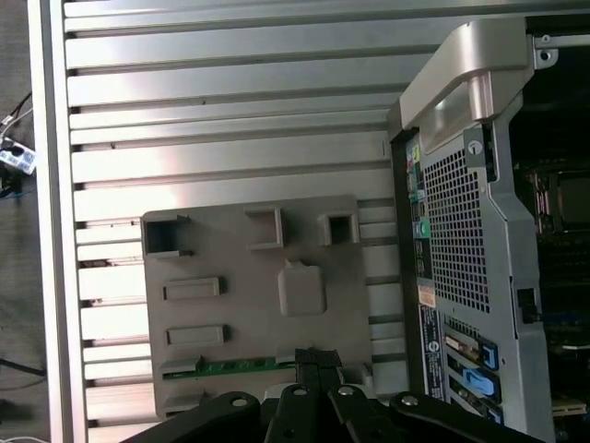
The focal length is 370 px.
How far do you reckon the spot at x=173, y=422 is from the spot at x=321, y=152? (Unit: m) about 0.315 m
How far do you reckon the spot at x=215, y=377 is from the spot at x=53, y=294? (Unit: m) about 0.183 m
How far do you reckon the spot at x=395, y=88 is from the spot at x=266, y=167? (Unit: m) about 0.159 m
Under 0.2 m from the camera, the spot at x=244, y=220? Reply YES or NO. NO
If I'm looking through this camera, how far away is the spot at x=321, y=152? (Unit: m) about 0.376 m
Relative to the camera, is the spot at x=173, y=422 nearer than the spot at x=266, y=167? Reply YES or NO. YES
